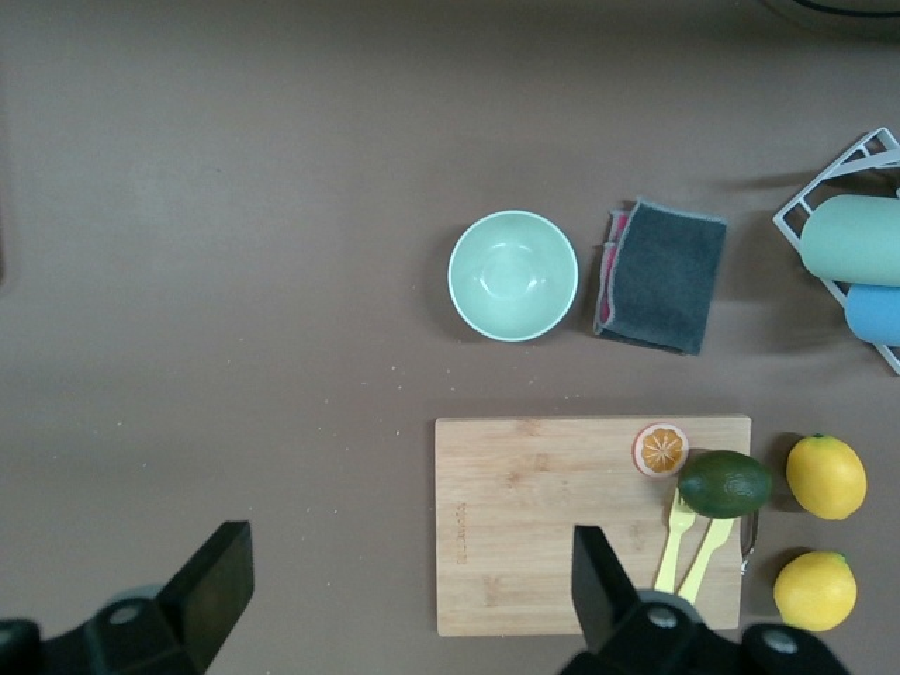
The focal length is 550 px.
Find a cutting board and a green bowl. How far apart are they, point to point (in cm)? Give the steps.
Cutting board: pixel (516, 478), depth ≈ 56.6 cm
Green bowl: pixel (513, 266), depth ≈ 54.1 cm
Difference across the image ≈ 21.7 cm
Depth difference = 56.6 - 54.1 = 2.5 cm
Distance = √(difference across the image² + depth difference²) = √(21.7² + 2.5²) = 21.8 cm
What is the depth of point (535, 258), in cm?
53.3
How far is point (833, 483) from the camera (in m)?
0.53
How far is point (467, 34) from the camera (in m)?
0.53
